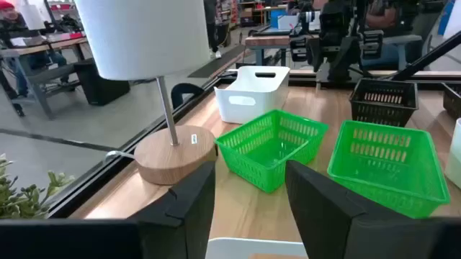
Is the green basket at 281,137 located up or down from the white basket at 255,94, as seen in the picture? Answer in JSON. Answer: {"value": "down"}
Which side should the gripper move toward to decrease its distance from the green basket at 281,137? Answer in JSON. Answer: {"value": "right"}
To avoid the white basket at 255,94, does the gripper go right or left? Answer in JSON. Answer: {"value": "left"}
